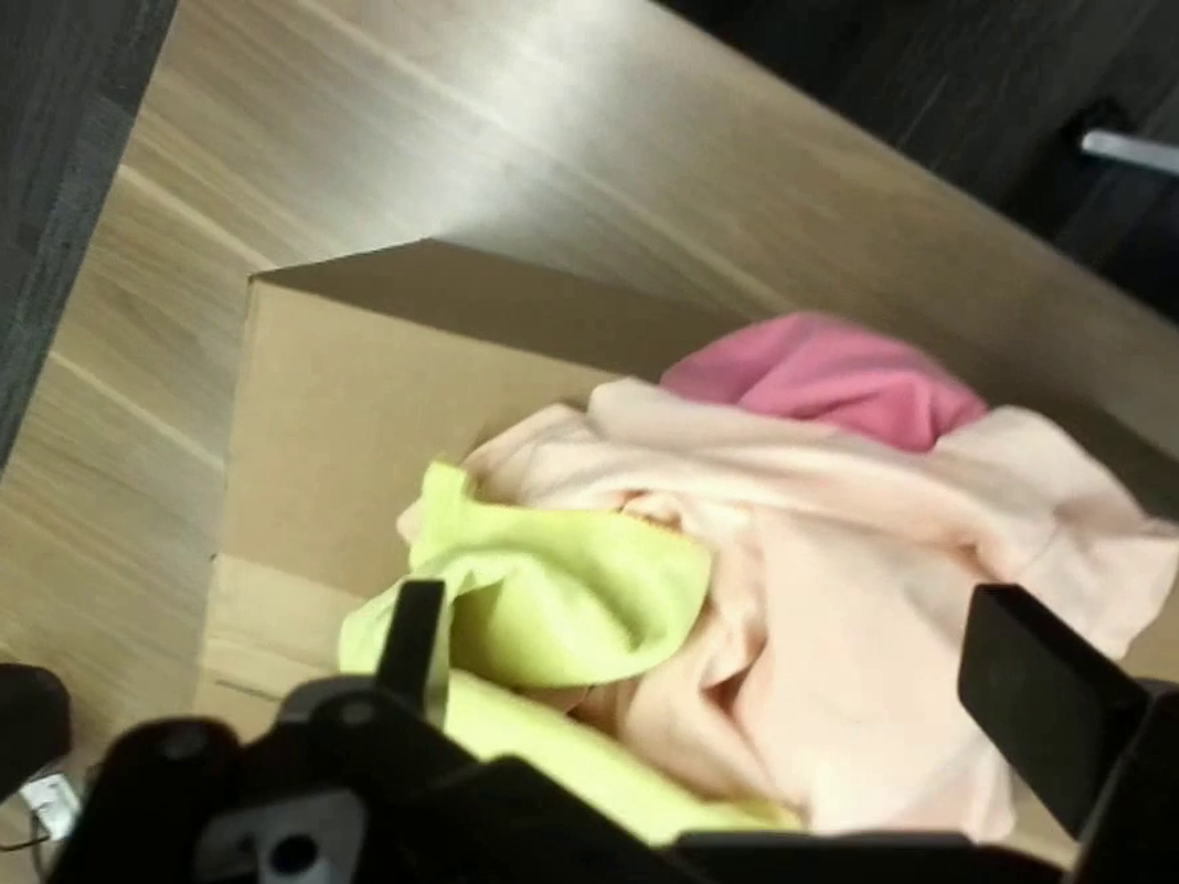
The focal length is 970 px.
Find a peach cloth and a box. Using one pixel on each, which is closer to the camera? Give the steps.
Peach cloth: at (795, 713), depth ~ 35.0 cm
Box: at (418, 340), depth ~ 42.9 cm
Compare the depths: 35.0 < 42.9
Closer: peach cloth
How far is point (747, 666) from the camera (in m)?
0.349
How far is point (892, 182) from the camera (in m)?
0.605
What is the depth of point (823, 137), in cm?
60.6
